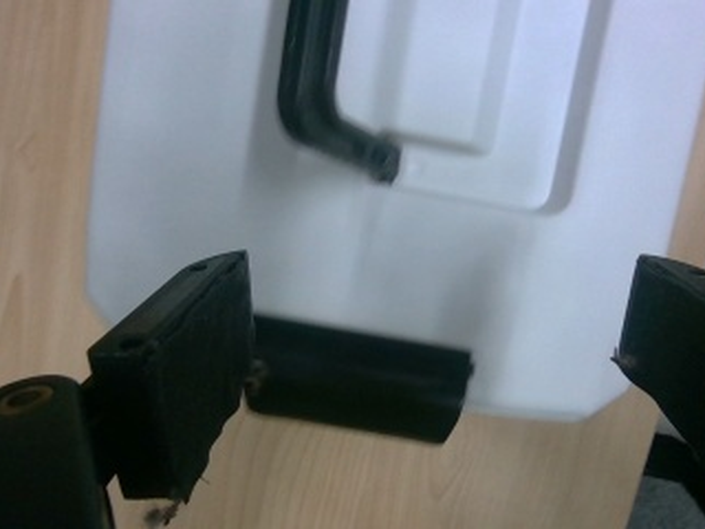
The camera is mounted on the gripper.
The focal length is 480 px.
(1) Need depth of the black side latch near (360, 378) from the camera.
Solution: The camera is 0.141 m from the black side latch near (360, 378).
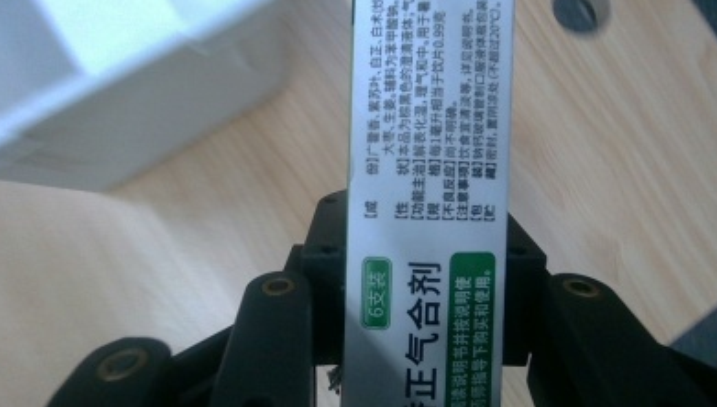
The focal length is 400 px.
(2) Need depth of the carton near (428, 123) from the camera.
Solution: The camera is 0.072 m from the carton near (428, 123).
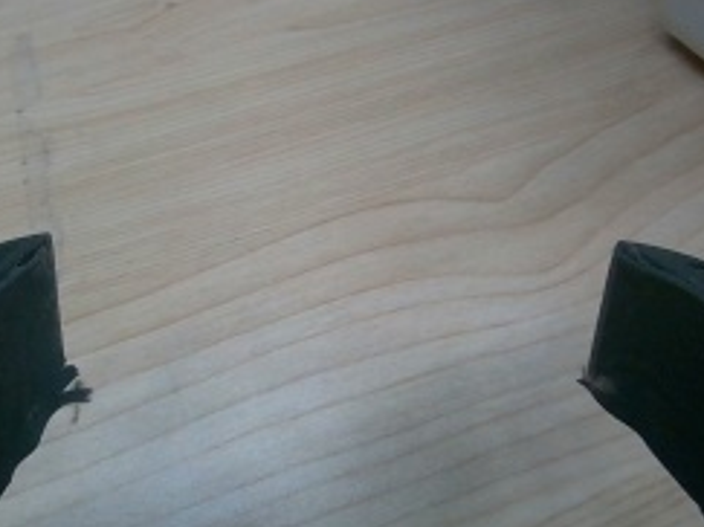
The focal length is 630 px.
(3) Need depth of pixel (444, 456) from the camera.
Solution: The camera is 0.127 m from pixel (444, 456).
